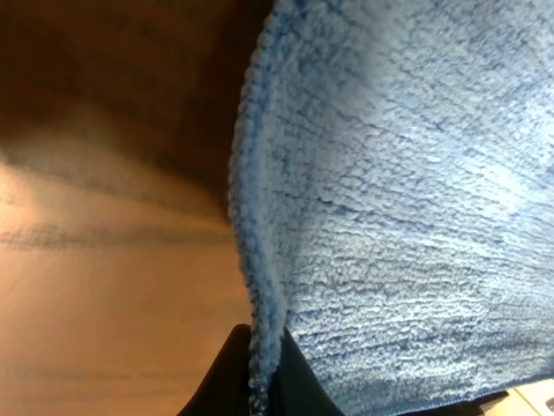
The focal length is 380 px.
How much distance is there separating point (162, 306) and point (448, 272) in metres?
0.12

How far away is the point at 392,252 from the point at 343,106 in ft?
0.21

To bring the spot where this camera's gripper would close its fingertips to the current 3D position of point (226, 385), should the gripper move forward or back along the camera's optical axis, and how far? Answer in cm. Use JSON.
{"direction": "back", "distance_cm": 3.1}

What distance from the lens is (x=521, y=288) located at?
7.90 inches

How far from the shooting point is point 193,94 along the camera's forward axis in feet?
0.25

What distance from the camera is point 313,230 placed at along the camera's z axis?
0.11 m

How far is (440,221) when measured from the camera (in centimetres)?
14.1

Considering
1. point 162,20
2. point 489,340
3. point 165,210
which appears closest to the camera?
point 162,20

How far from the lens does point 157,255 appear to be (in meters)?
0.10

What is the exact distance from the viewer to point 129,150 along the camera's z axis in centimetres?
7.9

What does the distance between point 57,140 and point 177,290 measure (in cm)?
6.2

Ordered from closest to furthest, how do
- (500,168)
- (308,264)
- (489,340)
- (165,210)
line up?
(165,210)
(308,264)
(500,168)
(489,340)

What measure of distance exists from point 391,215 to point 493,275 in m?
0.09

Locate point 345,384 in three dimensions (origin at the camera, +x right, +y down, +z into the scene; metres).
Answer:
(0.027, 0.071, 0.152)

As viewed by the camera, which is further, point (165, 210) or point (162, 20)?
point (165, 210)

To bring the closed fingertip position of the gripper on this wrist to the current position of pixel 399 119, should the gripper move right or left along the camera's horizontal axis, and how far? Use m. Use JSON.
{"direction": "right", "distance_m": 0.041}

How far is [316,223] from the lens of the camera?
4.43 inches

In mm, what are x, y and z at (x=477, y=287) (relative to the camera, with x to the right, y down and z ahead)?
(93, 37, 179)

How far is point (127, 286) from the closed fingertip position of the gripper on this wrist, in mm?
40

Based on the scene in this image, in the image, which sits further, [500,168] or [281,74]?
[500,168]

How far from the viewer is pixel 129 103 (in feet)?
0.24

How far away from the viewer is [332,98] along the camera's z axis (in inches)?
3.66

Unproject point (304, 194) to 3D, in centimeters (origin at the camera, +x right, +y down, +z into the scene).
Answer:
(0.7, -0.4, 10.5)

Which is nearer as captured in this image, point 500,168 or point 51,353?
point 51,353

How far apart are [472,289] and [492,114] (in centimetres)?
8.9

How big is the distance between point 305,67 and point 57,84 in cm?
5.0

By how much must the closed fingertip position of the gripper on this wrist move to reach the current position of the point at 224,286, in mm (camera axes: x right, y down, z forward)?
(-11, -8, 31)
